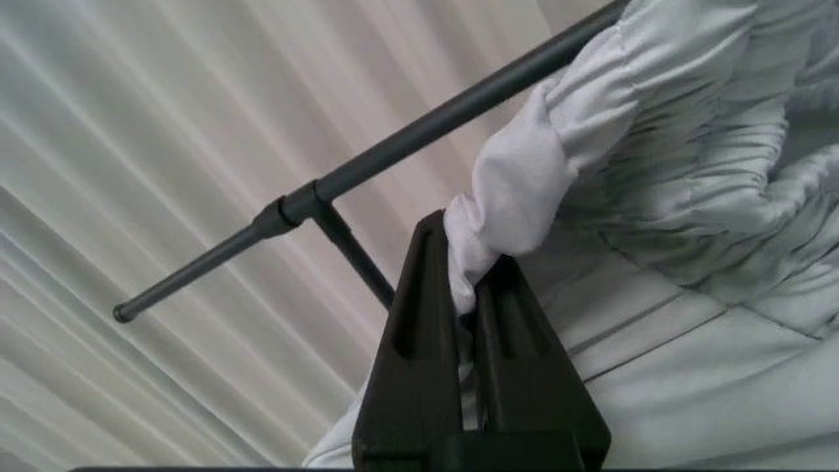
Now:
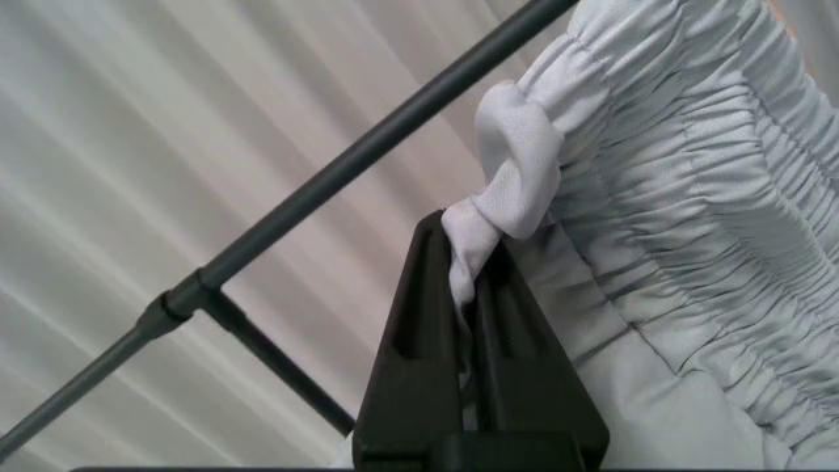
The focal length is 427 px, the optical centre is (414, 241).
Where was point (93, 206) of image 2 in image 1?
[214, 111]
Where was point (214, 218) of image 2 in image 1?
[319, 135]
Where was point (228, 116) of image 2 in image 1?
[345, 32]
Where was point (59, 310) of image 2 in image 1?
[180, 201]
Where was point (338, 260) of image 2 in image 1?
[432, 191]
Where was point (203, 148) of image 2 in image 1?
[317, 64]
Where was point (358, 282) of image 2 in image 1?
hidden
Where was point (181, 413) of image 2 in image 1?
[273, 307]
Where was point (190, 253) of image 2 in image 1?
[295, 166]
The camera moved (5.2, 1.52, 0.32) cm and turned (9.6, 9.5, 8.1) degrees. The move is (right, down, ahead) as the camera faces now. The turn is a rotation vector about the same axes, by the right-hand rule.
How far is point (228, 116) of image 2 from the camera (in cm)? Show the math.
Match in image 1: (345, 32)
Lens distortion: small
With the camera's turn undone = (345, 32) rotated by (-9.6, -9.5, -8.1) degrees = (253, 124)
Disparity in x = 253 - 228 = 25 px
Pixels from centre = 253 - 414 = -161 px
Depth = (focal length * move right - pixels from centre * move ahead) / disparity = (427 * 5.2 - (-161) * 0.32) / 25 = (2220.4 - (-51.52)) / 25 = 2271.92 / 25 = 90.9 cm
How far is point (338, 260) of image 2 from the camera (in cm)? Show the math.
Match in image 1: (432, 191)
Lens distortion: small
With the camera's turn undone = (432, 191) rotated by (-9.6, -9.5, -8.1) degrees = (359, 266)
Disparity in x = 359 - 338 = 21 px
Pixels from centre = 359 - 414 = -55 px
Depth = (focal length * move right - pixels from centre * move ahead) / disparity = (427 * 5.2 - (-55) * 0.32) / 21 = (2220.4 - (-17.6)) / 21 = 2238 / 21 = 106.6 cm
